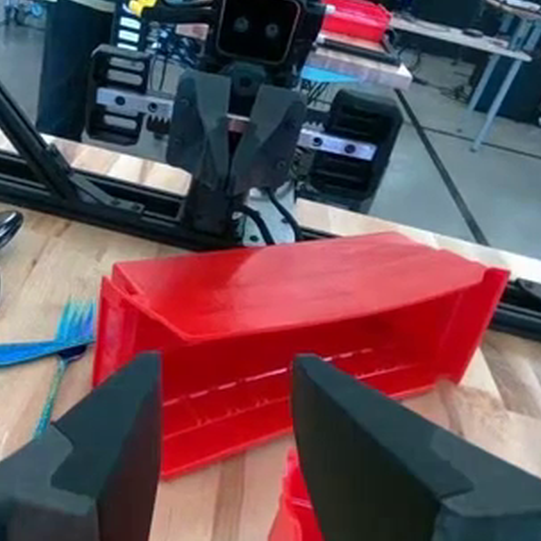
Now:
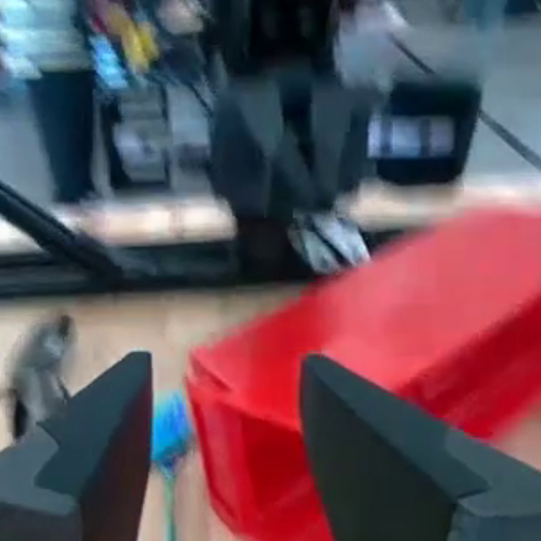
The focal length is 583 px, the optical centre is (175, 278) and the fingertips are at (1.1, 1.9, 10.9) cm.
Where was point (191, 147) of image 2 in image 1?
[158, 108]
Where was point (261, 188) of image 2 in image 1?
[198, 158]
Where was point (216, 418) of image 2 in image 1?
[119, 313]
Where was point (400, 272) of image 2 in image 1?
[304, 256]
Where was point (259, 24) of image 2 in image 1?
[231, 18]
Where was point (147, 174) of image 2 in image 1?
[118, 120]
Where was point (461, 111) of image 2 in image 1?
[382, 141]
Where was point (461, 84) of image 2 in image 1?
[385, 113]
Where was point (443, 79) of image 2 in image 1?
[375, 107]
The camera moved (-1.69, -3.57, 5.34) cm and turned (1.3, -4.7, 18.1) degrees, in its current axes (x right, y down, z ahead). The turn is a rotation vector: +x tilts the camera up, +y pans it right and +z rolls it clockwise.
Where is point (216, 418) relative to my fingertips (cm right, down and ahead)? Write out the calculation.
In image 1: (119, 313)
Lens distortion: small
Corrected for the turn = (119, 313) rotated by (-1.3, 4.7, -18.1) degrees = (182, 334)
Disparity in y = 334 - 418 = -84 px
Pixels from centre = 334 - 278 = 56 px
Depth = (focal length * move down - pixels from centre * move ahead) / disparity = (583 * (-3.57) - 56 * 5.34) / (-84) = (-2081.31 - 299.04) / (-84) = -2380.35 / (-84) = 28.3 cm
Right of the camera = (x - centre x) * depth / focal length = (216 - 175) * 28.3 / 583 = 2.0 cm
Down from the camera = (y - centre y) * depth / focal length = (418 - 278) * 28.3 / 583 = 6.8 cm
Offset = (right, down, depth) - fingertips = (2.0, 6.8, 28.3) - (1.1, 1.9, 10.9) = (0.9, 4.9, 17.4) cm
If I closed now, would that point be between the fingertips? no
